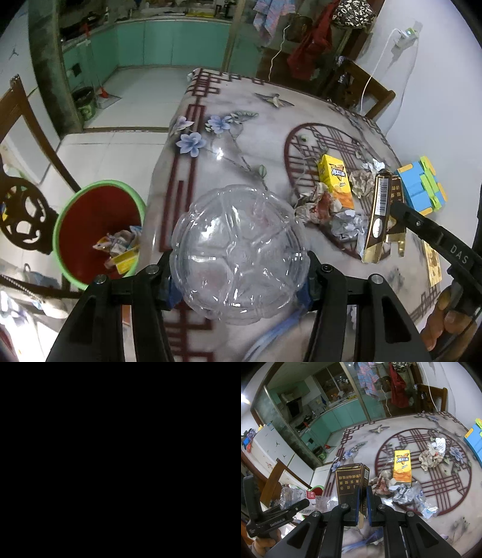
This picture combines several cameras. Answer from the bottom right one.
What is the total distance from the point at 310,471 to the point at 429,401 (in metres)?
2.239

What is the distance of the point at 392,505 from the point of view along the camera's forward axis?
9.58 inches

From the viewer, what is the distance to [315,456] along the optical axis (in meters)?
1.696

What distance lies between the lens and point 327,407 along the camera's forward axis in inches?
98.88

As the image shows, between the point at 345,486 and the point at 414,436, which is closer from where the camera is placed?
the point at 345,486

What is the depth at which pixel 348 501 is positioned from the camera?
88 mm

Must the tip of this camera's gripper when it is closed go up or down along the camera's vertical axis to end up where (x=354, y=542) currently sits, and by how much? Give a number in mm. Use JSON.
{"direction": "down", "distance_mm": 198}

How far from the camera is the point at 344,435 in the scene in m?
0.636

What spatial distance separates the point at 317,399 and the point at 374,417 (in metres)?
2.568

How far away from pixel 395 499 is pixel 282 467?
0.717 m

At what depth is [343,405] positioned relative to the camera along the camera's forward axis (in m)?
2.094

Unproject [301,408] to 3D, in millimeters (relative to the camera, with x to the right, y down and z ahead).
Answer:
(-1806, -1668, 1984)

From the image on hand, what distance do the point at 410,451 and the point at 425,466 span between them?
0.103 m

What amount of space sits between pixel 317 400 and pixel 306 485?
119.79 inches

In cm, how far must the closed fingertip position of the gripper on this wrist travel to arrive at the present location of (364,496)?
1.1

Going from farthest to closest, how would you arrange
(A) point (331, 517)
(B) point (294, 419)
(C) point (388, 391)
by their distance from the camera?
1. (B) point (294, 419)
2. (C) point (388, 391)
3. (A) point (331, 517)

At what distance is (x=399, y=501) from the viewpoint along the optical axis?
206 millimetres

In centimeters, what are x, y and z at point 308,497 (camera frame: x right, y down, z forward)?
(-12.4, 8.0, 18.1)

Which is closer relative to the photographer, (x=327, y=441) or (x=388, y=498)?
(x=388, y=498)

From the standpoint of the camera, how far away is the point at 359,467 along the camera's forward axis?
12.1 cm

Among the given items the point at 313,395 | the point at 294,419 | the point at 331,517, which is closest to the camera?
the point at 331,517

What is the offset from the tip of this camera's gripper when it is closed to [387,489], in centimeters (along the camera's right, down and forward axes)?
(7.0, 3.6, 11.9)

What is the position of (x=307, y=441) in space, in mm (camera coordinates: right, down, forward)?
(-1226, -509, 1802)

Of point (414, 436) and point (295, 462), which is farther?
point (295, 462)

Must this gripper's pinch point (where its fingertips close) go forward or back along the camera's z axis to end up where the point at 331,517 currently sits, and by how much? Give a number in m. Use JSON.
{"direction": "back", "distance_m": 0.067}

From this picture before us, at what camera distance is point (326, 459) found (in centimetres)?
196.0

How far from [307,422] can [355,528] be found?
2.692 m
